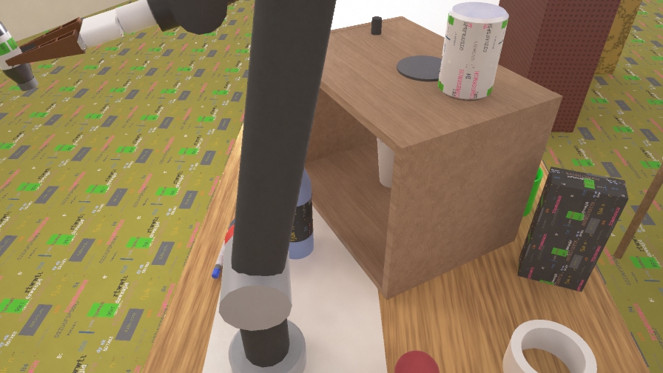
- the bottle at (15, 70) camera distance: 782 millimeters.
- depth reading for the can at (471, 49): 583 millimeters.
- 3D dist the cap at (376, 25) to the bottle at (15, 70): 615 millimeters.
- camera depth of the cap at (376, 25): 811 millimeters.
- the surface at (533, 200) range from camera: 843 millimeters.
